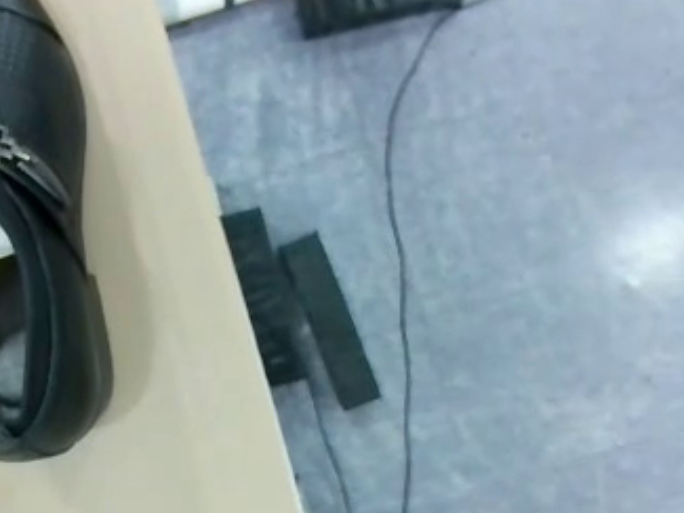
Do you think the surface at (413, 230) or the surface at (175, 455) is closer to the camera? surface at (175, 455)
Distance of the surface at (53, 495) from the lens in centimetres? 35
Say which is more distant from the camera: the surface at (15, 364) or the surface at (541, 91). surface at (541, 91)
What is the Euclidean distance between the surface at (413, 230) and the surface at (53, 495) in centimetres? 97
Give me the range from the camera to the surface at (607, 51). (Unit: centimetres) 129
